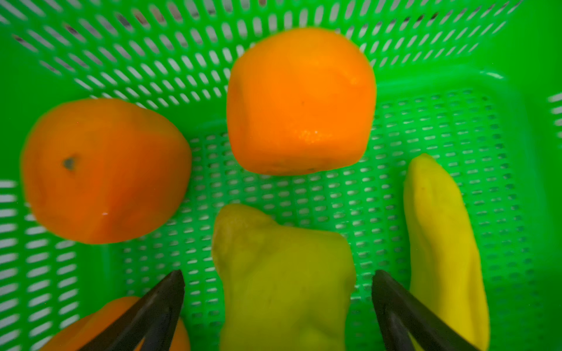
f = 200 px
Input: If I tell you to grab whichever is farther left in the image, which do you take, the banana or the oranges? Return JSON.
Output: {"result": "the oranges"}
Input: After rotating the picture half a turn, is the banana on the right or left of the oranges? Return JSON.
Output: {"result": "left"}
